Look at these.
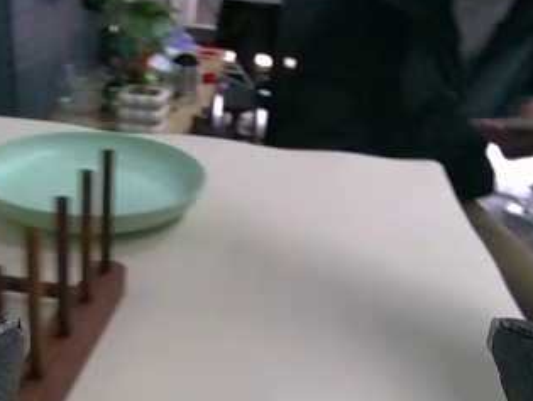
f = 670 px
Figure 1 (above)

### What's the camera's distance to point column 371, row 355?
Around 38.8 cm

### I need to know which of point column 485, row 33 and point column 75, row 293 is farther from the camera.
Point column 485, row 33

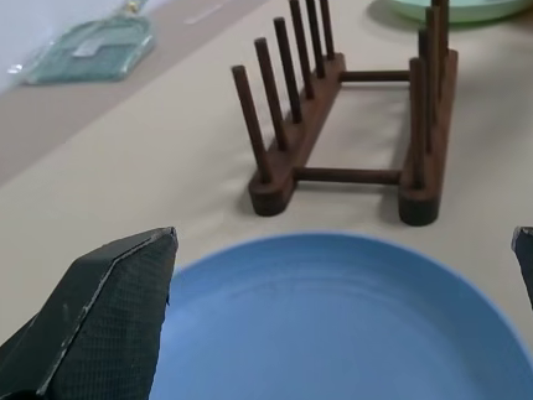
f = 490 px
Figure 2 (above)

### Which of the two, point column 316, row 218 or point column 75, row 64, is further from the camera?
Point column 75, row 64

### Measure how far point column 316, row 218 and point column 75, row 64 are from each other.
Around 42.5 cm

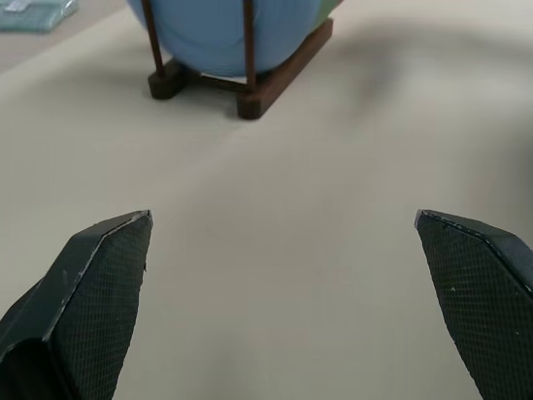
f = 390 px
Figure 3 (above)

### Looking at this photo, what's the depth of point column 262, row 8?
Around 28.0 cm

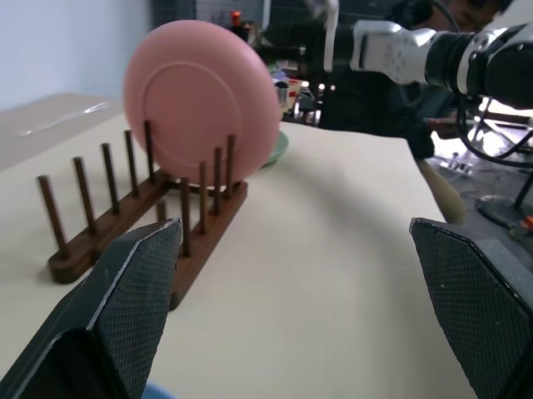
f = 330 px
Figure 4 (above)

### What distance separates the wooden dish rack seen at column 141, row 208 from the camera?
Around 36.8 cm

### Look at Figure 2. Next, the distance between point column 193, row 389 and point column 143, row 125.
Around 29.3 cm

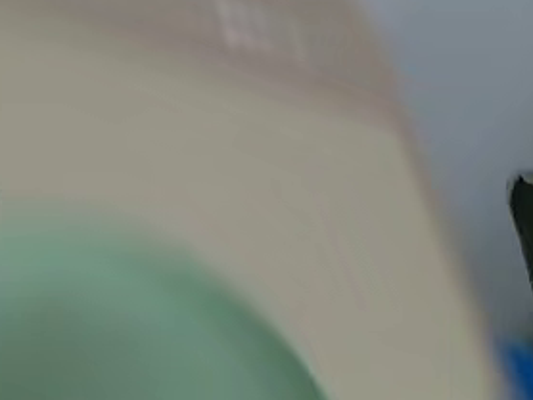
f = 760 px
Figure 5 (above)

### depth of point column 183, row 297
Around 27.5 cm

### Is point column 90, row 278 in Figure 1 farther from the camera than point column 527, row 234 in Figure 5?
Yes

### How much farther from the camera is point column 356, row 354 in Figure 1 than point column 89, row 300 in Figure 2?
31.6 cm

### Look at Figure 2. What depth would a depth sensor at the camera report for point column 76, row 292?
Around 7.2 cm

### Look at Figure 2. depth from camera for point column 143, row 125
Around 45.4 cm

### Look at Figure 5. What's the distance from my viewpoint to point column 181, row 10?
Around 49.5 cm

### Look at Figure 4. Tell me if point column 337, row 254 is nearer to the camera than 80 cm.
Yes

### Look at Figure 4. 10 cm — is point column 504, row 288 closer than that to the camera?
Yes

